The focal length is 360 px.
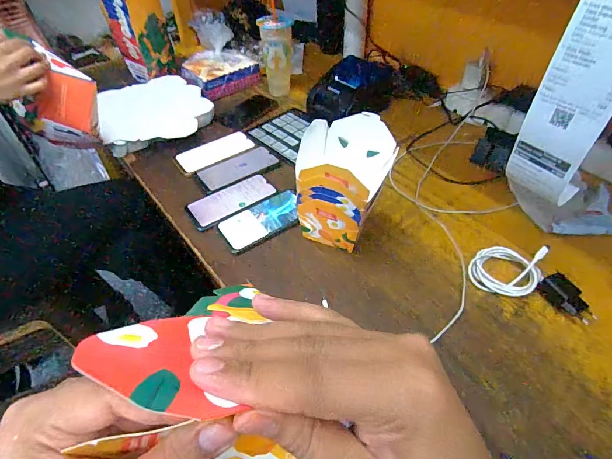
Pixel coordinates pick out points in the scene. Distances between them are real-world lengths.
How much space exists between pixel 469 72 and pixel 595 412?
71.0 centimetres

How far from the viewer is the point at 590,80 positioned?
1.219 feet

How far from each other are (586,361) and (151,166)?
793 mm

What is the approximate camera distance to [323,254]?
23.24 inches

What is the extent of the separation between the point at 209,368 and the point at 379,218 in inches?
20.52

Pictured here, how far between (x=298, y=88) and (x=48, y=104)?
59.8cm

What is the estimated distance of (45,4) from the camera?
141.5 cm

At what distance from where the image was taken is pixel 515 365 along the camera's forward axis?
0.465 m

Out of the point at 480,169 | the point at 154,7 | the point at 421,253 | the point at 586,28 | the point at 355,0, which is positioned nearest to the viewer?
the point at 586,28

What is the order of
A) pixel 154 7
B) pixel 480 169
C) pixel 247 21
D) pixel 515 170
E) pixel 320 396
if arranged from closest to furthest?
pixel 320 396 → pixel 515 170 → pixel 480 169 → pixel 154 7 → pixel 247 21

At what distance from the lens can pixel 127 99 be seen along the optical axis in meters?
0.897

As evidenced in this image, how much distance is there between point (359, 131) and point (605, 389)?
45.0 cm

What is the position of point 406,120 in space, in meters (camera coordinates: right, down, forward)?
(0.246, -0.269, 0.878)

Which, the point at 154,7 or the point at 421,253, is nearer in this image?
the point at 421,253

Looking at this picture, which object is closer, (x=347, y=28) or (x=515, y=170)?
(x=515, y=170)

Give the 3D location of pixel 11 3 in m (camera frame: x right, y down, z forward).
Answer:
(-1.095, -0.839, 1.329)

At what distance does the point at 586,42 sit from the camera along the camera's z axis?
0.358 meters

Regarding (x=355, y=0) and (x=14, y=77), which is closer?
(x=14, y=77)

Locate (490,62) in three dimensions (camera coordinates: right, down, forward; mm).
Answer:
(406, -369, 787)

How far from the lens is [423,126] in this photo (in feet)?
2.789

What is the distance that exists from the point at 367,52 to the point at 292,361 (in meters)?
1.031

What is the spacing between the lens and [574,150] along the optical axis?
0.419 m

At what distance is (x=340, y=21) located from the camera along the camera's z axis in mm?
1020
